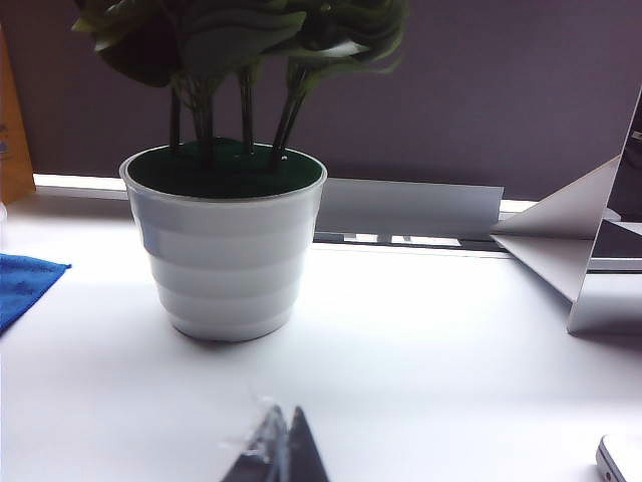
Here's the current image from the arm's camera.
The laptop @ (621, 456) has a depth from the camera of 27 centimetres.
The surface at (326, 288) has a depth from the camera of 47 centimetres.
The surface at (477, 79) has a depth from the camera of 60 centimetres.
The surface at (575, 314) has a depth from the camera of 41 centimetres.
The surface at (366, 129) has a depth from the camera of 63 centimetres.
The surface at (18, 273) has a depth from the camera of 44 centimetres.
